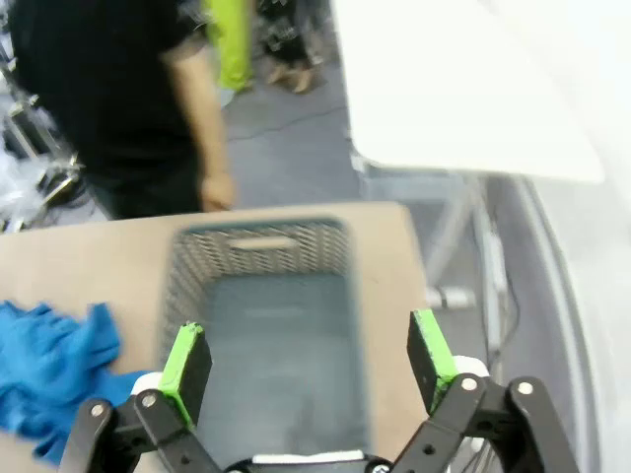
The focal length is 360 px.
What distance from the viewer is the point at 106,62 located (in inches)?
19.02

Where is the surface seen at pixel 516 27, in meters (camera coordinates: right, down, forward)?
(1.110, -1.217, 1.487)

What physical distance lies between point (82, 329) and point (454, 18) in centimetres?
140.0

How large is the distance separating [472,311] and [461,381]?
147.4 centimetres

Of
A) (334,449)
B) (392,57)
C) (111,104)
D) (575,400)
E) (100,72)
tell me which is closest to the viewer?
(334,449)

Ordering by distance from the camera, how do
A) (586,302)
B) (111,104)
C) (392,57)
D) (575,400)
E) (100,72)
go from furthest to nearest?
(586,302) > (575,400) > (392,57) > (111,104) > (100,72)

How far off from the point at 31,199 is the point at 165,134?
75.50 inches

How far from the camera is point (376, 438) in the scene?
0.401m

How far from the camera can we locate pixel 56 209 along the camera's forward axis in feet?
5.903

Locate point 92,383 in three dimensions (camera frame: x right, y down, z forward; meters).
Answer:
(-0.316, 0.193, 0.410)

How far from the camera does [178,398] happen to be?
0.318 feet

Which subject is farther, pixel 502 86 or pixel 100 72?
pixel 502 86

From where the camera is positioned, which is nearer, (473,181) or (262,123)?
(473,181)

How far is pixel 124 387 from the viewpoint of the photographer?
1.384 feet

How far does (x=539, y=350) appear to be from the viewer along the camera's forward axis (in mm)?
1286

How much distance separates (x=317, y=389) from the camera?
43.5 cm

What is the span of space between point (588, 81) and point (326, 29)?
2.010 m

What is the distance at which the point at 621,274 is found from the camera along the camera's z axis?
39.65 inches

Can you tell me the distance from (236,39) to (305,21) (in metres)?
0.503

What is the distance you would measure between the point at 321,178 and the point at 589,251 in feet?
4.407

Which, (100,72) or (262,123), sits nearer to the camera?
(100,72)

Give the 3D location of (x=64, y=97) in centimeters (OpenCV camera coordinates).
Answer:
(-47.2, -28.2, 51.2)

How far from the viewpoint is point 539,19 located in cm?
126.0
